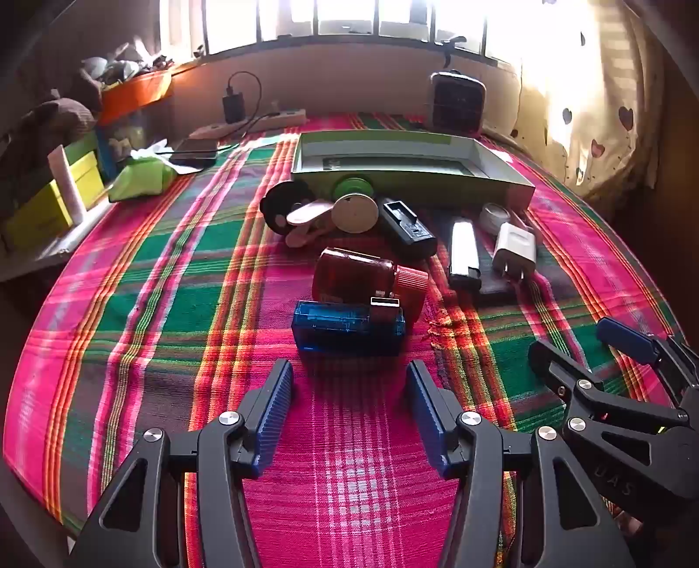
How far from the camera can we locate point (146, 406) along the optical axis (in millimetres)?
107

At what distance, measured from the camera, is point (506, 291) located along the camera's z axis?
159mm

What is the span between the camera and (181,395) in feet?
0.376

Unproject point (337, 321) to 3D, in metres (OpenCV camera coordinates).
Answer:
(-0.005, 0.011, 0.123)

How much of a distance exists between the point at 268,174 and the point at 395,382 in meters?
0.270

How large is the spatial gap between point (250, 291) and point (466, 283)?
137 millimetres

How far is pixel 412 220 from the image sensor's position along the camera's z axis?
0.592 ft

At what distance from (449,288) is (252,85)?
2.173 feet

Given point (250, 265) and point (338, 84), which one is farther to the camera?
point (338, 84)

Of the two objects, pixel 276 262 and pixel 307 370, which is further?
pixel 276 262

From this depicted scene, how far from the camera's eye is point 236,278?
0.556 ft

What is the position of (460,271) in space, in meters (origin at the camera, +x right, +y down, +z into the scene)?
(0.071, -0.016, 0.161)

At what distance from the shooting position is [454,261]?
16.9 cm

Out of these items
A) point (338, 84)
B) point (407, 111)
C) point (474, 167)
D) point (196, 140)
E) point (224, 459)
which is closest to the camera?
point (224, 459)

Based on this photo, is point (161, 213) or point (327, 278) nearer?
point (327, 278)

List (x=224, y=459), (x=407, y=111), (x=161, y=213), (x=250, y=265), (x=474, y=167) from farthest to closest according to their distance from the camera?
1. (x=407, y=111)
2. (x=474, y=167)
3. (x=161, y=213)
4. (x=250, y=265)
5. (x=224, y=459)

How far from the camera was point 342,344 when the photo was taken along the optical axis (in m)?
0.126

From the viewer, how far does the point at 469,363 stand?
5.08 inches

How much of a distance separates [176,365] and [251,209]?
155mm

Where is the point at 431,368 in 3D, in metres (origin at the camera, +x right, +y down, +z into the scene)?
(0.042, 0.036, 0.128)

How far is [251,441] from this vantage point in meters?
0.069

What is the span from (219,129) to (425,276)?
21.27 inches

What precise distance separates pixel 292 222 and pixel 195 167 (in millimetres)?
265
